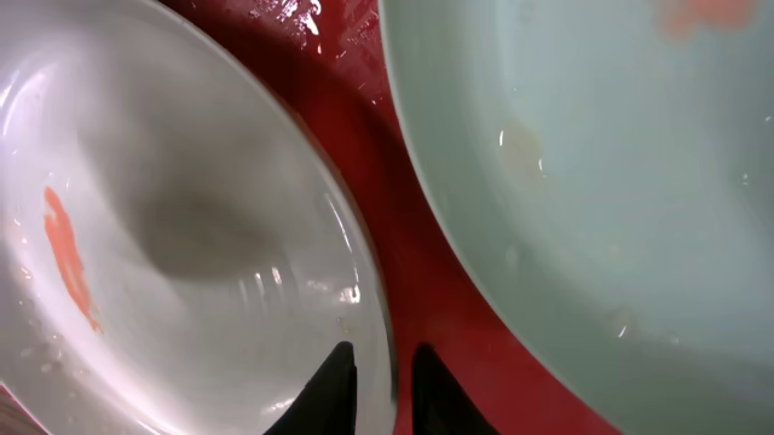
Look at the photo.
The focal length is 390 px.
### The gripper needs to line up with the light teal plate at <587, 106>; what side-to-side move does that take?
right 0.039 m

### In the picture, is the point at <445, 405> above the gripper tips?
no

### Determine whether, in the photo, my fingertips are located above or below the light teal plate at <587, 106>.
below

